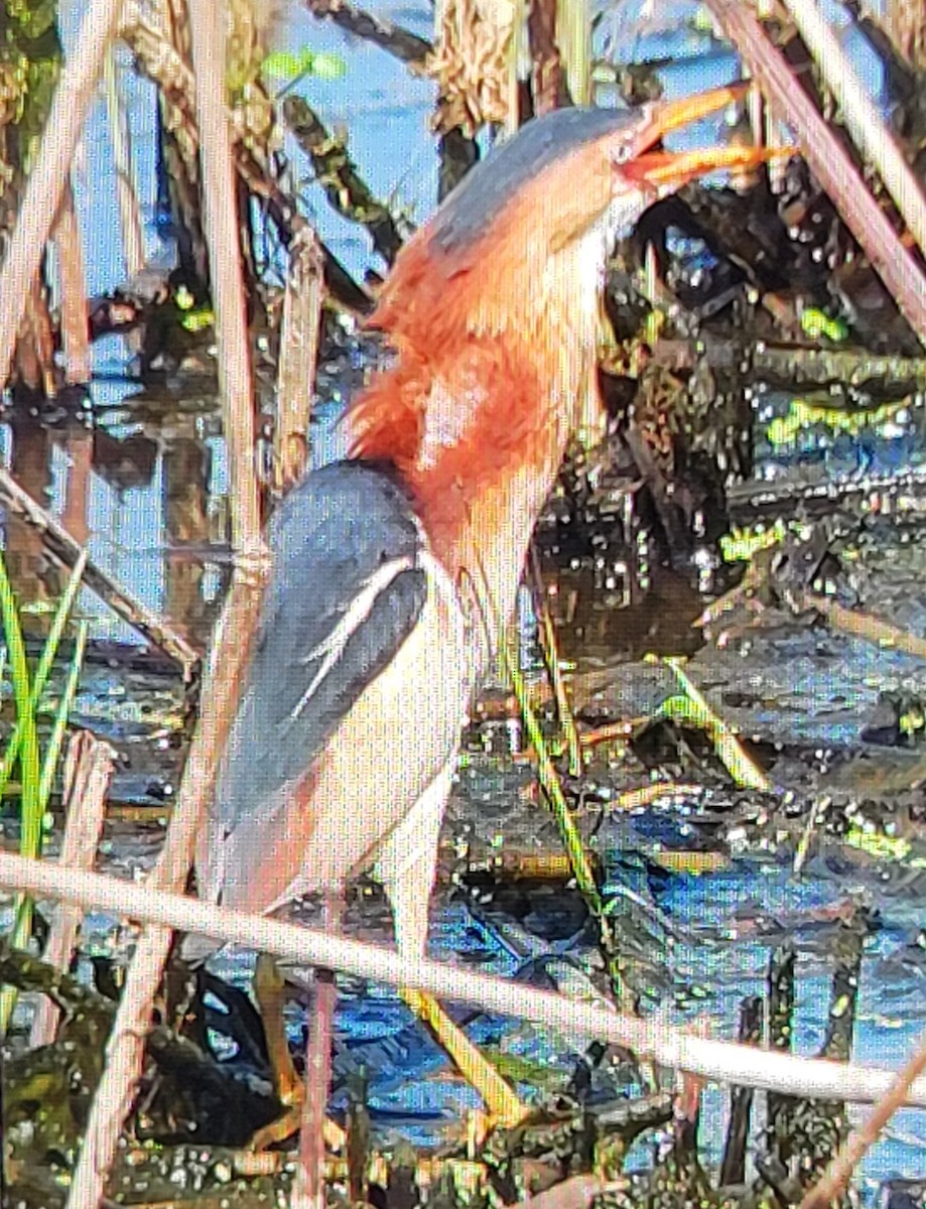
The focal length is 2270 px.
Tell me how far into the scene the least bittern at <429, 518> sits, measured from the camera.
It's about 61.3 centimetres away.
